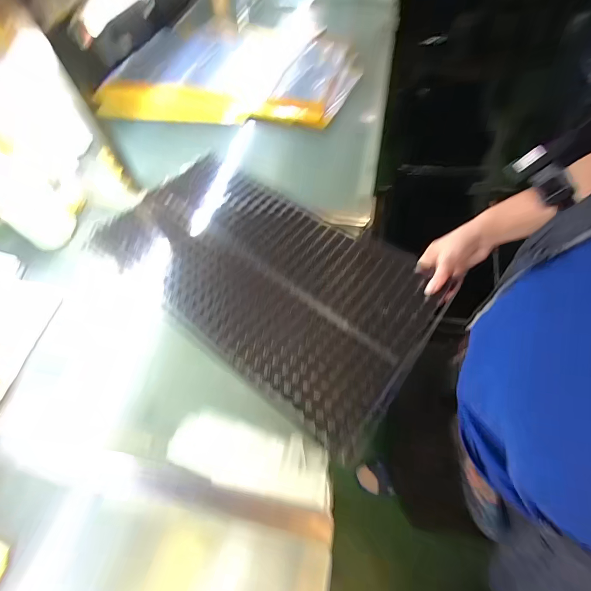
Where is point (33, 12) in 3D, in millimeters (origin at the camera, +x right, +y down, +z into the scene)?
(-359, -388, 421)

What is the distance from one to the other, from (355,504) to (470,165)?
1691 mm

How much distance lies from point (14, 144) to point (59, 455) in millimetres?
574

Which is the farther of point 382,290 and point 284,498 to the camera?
point 382,290

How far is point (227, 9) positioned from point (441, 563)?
2208mm

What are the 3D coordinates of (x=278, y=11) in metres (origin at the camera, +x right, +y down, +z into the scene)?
(-0.071, -1.207, 1.306)

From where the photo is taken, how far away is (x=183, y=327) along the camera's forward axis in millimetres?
507

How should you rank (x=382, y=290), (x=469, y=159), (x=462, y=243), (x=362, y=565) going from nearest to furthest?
(x=462, y=243), (x=382, y=290), (x=362, y=565), (x=469, y=159)

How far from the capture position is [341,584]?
3.312ft

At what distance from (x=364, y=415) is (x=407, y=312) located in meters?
0.179

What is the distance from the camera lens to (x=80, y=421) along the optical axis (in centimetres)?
47.8

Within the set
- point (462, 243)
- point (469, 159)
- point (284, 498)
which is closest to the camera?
point (284, 498)

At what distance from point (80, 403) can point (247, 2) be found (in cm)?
155.9

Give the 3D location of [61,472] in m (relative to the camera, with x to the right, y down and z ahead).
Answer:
(-0.321, 0.242, 0.422)

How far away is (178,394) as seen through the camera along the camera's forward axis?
562 millimetres

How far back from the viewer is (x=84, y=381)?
51.9 cm

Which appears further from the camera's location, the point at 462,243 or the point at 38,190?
the point at 38,190

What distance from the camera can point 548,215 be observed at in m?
0.386

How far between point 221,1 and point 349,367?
1453 millimetres

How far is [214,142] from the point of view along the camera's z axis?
994 millimetres

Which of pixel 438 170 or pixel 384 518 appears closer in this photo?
pixel 384 518

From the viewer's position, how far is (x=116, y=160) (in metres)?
0.635

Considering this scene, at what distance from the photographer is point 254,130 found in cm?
83.8
